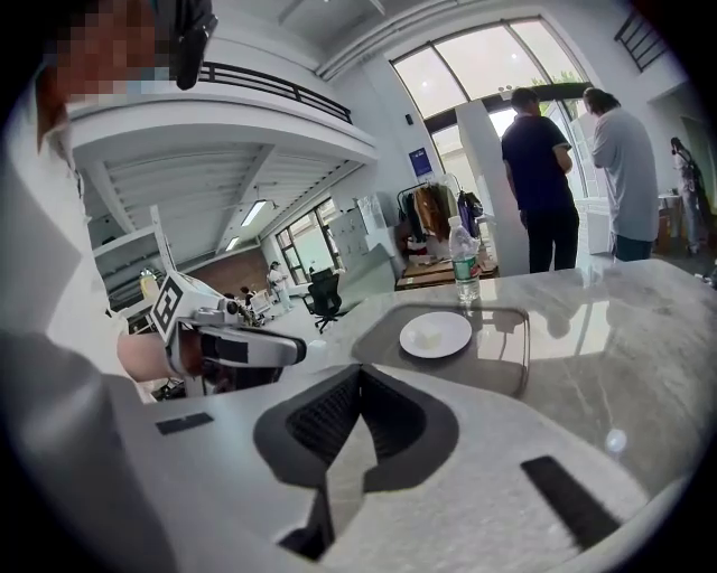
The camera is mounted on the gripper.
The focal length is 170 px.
1. the plate seen at 436,335 or pixel 247,152 nearer to camera
the plate seen at 436,335
2. Could you estimate how far pixel 279,150 is from the camera? Use metres.
about 1.94 m
3. Pixel 320,311 closer than 3.9 m to the lens?
yes
4. How far into the scene is pixel 300,264, counting from the camera? Use metres.
about 5.07 m
5. how far is the plate seen at 436,335 from pixel 247,152 in real life
Use metres.
about 2.76 m
6. For this image, determine the depth of pixel 378,268. Use metres.
about 2.99 m
7. How far off is pixel 260,247 from whoever took this picture? Use metres.
about 5.46 m
